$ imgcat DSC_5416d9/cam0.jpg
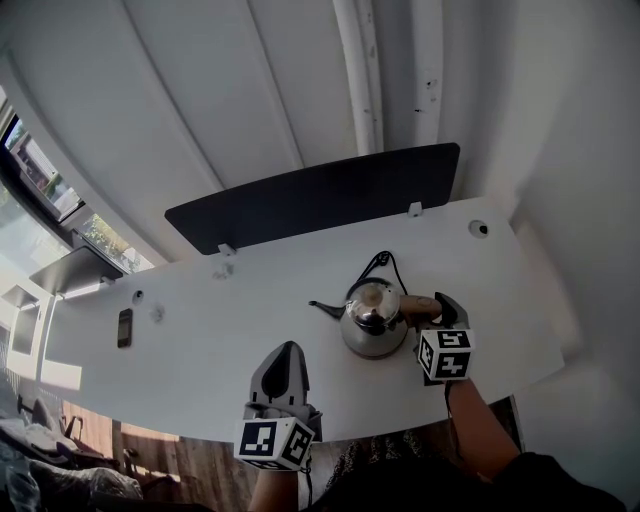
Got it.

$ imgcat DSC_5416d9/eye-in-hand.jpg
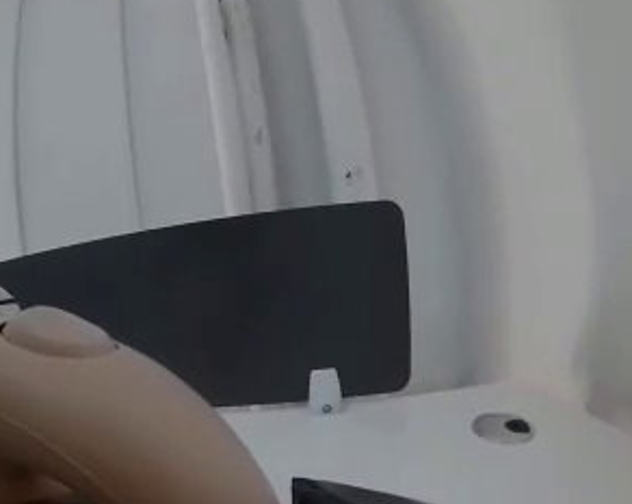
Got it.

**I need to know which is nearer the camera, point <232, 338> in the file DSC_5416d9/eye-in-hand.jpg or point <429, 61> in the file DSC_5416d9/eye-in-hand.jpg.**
point <232, 338> in the file DSC_5416d9/eye-in-hand.jpg

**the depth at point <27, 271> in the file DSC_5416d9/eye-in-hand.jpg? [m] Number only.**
0.337

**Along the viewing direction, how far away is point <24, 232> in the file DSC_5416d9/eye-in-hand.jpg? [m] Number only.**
0.585

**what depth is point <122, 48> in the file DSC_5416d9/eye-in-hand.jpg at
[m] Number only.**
0.657

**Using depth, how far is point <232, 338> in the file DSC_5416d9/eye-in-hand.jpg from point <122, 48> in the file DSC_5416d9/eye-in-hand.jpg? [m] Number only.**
0.750

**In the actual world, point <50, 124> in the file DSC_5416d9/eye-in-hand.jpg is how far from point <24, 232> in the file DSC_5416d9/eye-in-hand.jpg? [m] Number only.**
0.270

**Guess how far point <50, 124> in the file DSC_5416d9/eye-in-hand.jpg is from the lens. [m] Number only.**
0.613

